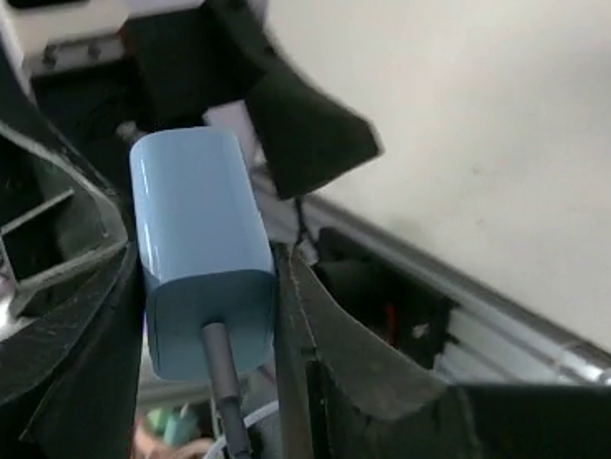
Please compare the spot at (483,173) and the spot at (601,120) and say which is nearer to the camera.
The spot at (601,120)

How far from the spot at (601,120) is the spot at (407,122), in centimeters?
19.2 centimetres

In terms of distance to the camera, which is greater: the spot at (598,25) or the spot at (261,65)?
The spot at (598,25)

